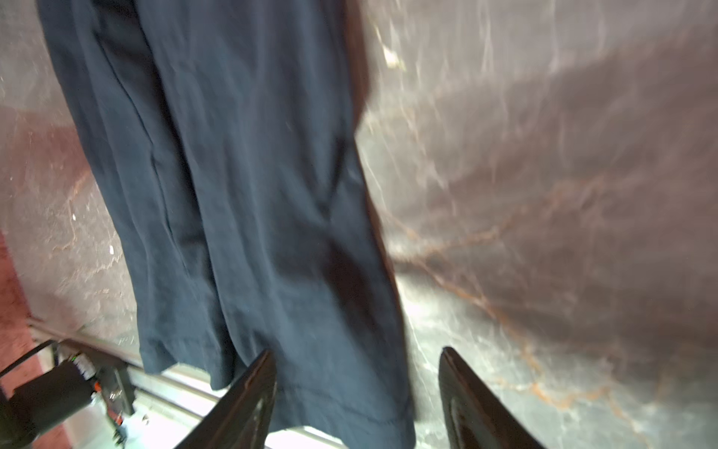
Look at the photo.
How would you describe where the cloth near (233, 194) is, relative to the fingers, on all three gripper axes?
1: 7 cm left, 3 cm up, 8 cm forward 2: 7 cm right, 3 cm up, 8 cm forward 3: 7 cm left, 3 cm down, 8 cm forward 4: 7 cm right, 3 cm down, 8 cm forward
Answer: 1
